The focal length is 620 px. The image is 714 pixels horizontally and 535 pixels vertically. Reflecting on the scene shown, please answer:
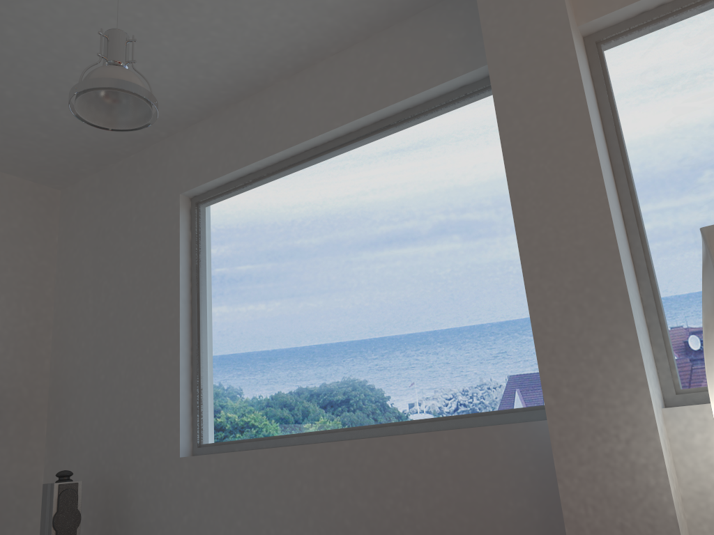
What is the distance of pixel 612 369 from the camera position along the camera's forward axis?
2395mm

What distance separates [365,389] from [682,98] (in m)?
2.10

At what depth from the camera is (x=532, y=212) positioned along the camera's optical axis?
2.70 m

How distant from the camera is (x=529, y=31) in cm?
288

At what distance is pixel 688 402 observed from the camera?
2.49 m

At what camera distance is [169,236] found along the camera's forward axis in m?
4.37

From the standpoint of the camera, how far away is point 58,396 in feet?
15.5

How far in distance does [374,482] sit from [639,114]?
217 cm

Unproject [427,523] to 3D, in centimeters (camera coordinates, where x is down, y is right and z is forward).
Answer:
(120, 33, 290)

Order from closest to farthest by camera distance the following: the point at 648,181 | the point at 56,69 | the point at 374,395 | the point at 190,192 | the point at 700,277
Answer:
1. the point at 700,277
2. the point at 648,181
3. the point at 374,395
4. the point at 56,69
5. the point at 190,192

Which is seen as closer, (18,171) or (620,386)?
(620,386)

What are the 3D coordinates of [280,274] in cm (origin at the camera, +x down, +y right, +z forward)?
(4, -48, 389)

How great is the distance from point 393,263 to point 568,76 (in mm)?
1307

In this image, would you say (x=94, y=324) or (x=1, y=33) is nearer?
(x=1, y=33)

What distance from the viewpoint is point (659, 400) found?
8.02ft

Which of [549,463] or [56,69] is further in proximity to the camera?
[56,69]

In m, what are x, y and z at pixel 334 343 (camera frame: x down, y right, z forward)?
(0.44, -0.13, 3.56)

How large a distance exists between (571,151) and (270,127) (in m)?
2.06

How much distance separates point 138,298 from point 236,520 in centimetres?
175

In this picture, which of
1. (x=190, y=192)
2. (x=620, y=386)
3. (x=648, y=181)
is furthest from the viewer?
(x=190, y=192)

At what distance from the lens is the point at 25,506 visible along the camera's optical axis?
448 cm

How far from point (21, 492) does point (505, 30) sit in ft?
14.6

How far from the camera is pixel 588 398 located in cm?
242
